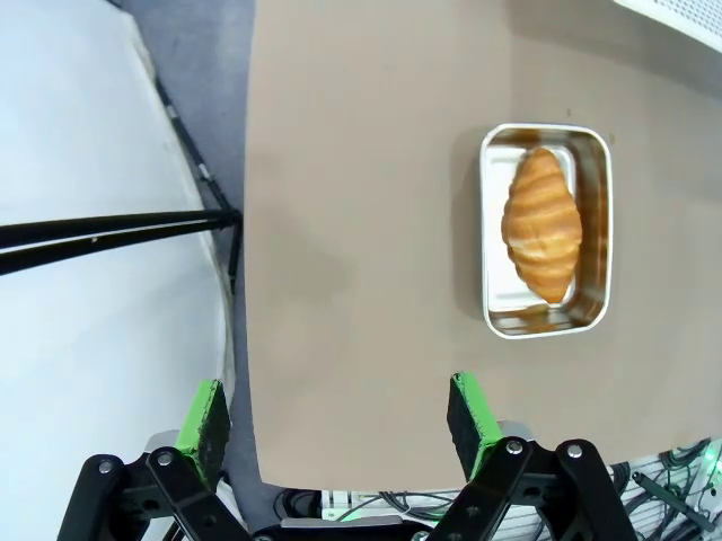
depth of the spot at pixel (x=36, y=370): 51cm
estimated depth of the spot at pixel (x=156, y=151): 107cm
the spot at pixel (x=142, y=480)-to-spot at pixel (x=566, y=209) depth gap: 24cm
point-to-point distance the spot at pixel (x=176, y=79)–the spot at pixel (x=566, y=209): 125cm
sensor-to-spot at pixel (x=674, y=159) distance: 35cm
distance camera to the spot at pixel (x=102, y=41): 91cm
